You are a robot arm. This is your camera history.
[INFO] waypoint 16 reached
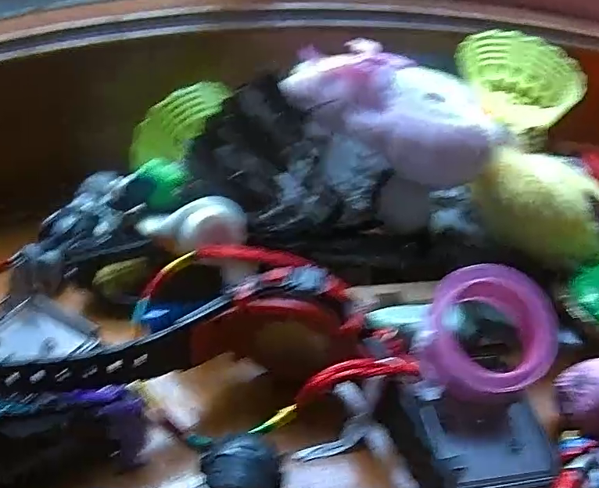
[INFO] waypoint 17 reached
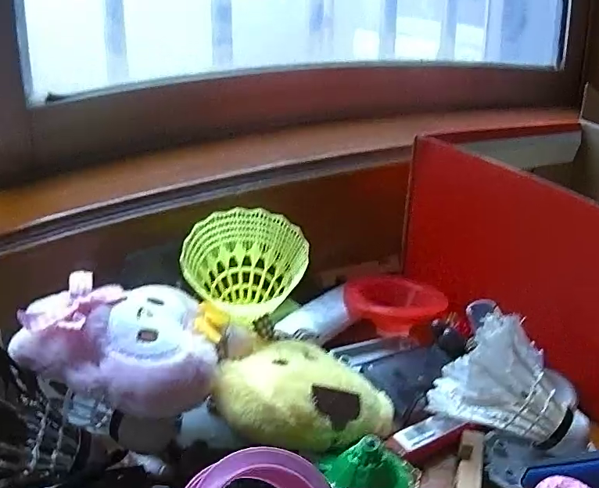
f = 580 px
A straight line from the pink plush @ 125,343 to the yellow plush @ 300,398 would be 79 millimetres long.
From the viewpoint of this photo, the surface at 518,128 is 449 millimetres away.
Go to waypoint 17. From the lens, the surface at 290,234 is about 305 millimetres away.
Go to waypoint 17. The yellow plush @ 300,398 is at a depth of 245 millimetres.
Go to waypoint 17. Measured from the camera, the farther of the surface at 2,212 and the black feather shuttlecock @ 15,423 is the surface at 2,212.
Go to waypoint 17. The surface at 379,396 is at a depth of 283 millimetres.
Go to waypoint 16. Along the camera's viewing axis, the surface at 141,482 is 159 millimetres out.
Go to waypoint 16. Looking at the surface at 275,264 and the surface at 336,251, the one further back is the surface at 336,251.
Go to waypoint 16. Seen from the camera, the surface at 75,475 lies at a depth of 159 millimetres.
